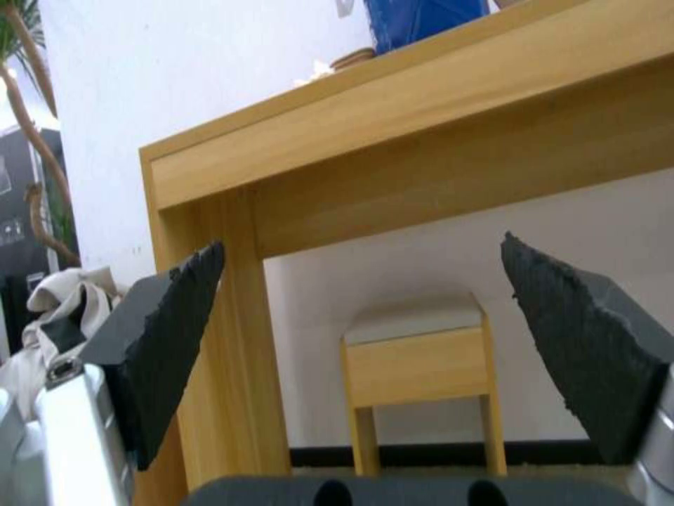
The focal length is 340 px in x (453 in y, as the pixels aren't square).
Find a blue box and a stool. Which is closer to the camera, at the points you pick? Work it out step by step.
Blue box: at (399, 22), depth ≈ 59.3 cm
Stool: at (422, 350), depth ≈ 75.4 cm
Depths: 59.3 < 75.4
Closer: blue box
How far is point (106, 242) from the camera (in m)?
1.378
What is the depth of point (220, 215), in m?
0.884
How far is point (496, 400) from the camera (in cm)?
72.7
